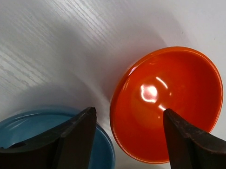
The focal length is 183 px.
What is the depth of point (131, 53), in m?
0.192
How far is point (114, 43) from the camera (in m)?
0.183
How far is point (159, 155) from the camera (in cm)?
18.0
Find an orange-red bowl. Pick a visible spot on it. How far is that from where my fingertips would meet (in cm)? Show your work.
Where the fingertips would meet: at (129, 111), depth ≈ 14.9 cm
Orange-red bowl: at (165, 101), depth ≈ 20.3 cm
Forward = object depth − fingertip depth = 20.3 − 14.9 = 5.4 cm
Right of the fingertips ≈ 3.8 cm
Down from the fingertips ≈ -0.6 cm
Straight-line distance = √(forward² + right² + down²) = √(5.4² + 3.8² + (-0.6)²) = 6.6 cm
